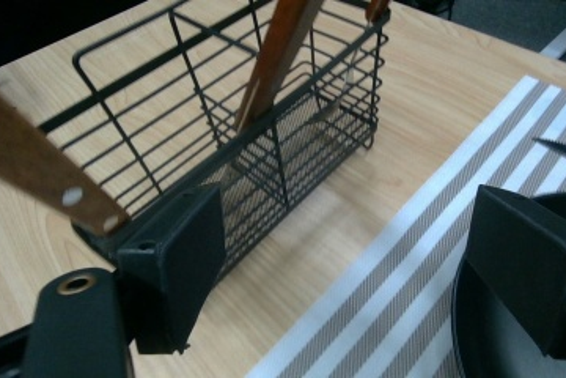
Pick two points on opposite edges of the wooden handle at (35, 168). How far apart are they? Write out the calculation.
Physical size ≈ 1.3 cm
Edges: (19, 187), (54, 148)
Size in pixels = √((54 - 19)² + (187 - 148)²) = 52 px
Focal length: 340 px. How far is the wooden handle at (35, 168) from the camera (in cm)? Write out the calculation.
Distance from the camera = focal length × physical size / size in pixels = 340 × 1.3 / 52 = 8.5 cm
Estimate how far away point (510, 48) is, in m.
0.390
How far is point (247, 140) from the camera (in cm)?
15.8
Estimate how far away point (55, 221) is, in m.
0.289
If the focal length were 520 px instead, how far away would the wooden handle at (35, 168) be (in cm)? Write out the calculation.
Distance from the camera = focal length × physical size / size in pixels = 520 × 1.3 / 52 = 13.0 cm
